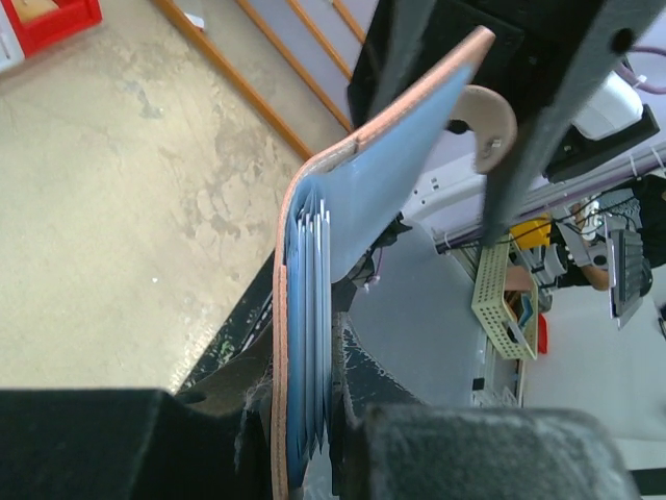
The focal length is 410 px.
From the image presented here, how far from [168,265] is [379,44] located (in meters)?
0.39

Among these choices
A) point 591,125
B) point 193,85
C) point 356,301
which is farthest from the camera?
point 356,301

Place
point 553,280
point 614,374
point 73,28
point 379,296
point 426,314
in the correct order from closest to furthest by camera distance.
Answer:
point 73,28 < point 379,296 < point 426,314 < point 553,280 < point 614,374

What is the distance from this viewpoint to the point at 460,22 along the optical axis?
16.3 centimetres

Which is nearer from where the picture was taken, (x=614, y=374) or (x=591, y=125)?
(x=591, y=125)

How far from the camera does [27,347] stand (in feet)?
1.17

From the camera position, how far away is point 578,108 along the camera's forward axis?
0.14 meters

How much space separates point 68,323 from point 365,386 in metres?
0.40

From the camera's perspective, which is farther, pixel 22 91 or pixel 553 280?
pixel 553 280

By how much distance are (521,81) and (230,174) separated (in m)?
0.48

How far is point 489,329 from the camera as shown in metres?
1.01

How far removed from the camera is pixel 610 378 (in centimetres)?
280.7

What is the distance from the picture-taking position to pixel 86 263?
1.356 feet

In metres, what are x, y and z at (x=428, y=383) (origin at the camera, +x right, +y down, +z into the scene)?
(0.173, 0.250, 0.776)

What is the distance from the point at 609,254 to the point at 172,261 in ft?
2.24

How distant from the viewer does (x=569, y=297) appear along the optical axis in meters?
3.47

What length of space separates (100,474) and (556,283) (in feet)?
5.66

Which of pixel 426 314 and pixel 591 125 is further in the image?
pixel 426 314

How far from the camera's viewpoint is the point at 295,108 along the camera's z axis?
2.475ft

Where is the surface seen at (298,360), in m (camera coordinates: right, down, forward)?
(-0.009, 0.023, 0.088)

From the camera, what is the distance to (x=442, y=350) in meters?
0.85

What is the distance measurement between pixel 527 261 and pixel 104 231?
1383 mm

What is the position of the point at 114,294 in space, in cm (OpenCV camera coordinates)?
(-23.5, 4.3, 42.3)
